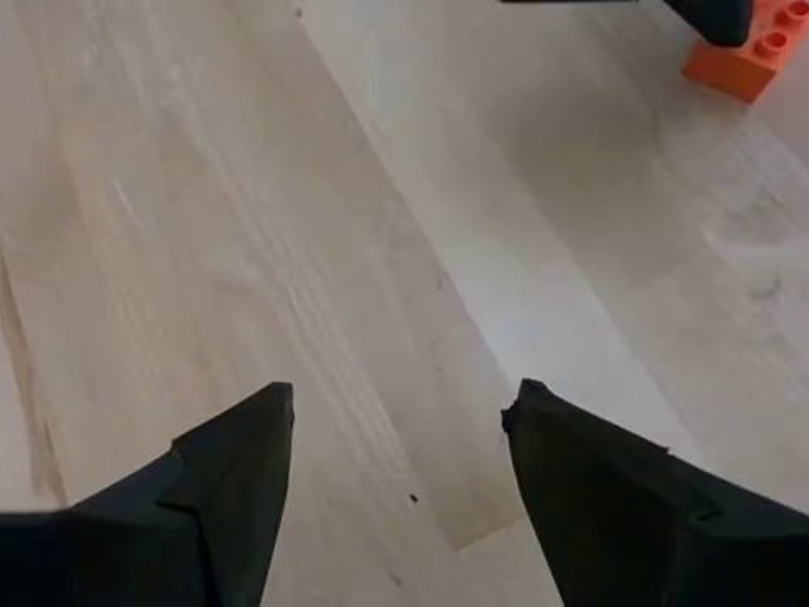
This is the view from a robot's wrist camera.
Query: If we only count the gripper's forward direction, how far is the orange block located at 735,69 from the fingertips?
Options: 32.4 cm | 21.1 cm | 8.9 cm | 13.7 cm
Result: 13.7 cm
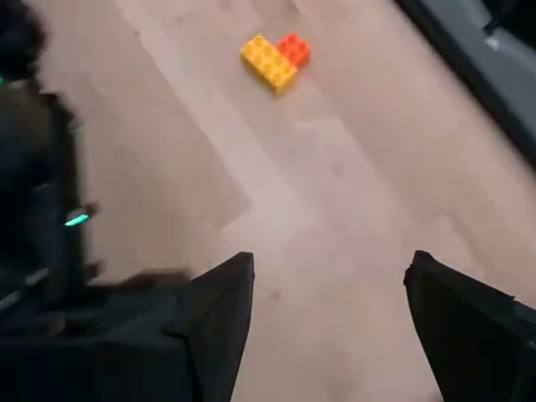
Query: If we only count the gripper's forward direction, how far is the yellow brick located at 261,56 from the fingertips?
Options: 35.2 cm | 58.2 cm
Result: 35.2 cm
